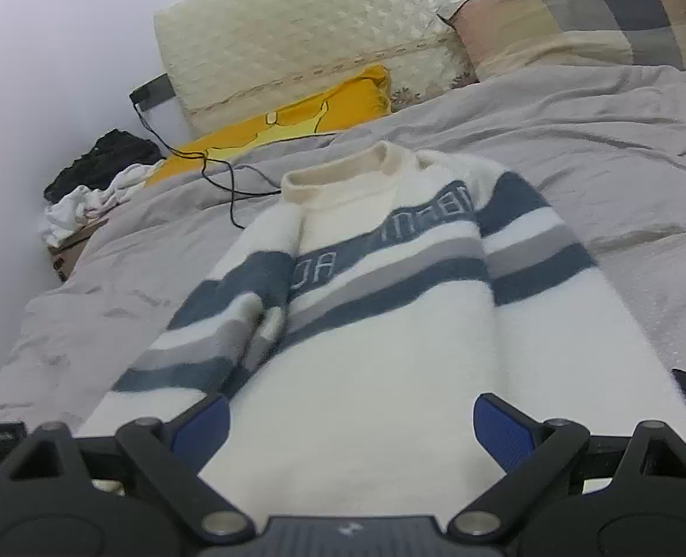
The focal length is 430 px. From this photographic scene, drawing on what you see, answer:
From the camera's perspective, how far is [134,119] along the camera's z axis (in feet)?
4.171

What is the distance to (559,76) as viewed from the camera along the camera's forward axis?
669 mm

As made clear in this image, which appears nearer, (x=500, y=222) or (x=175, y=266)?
(x=500, y=222)

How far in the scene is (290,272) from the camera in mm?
447

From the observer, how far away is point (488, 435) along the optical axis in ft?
0.393

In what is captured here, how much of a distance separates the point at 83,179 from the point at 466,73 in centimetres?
113.3

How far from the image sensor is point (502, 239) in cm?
36.9

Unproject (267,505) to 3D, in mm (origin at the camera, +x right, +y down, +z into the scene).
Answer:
(-45, 133, 226)

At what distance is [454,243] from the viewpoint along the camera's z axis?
13.94 inches

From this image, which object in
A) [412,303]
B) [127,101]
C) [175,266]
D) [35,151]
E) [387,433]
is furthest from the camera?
[127,101]

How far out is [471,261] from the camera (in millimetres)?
333

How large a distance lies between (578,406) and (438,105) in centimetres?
63.6

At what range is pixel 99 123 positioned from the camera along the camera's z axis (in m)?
1.283

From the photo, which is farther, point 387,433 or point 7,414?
point 7,414

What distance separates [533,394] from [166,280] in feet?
1.688

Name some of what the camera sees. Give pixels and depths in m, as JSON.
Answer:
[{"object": "collar", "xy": [339, 175], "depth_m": 0.625}, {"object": "sweater", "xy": [375, 355], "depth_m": 0.299}, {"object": "bed", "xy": [606, 133], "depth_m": 0.510}]

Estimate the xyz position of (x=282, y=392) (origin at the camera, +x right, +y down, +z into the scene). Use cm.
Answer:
(-4.6, 8.5, 31.5)

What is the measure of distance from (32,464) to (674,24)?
1284mm
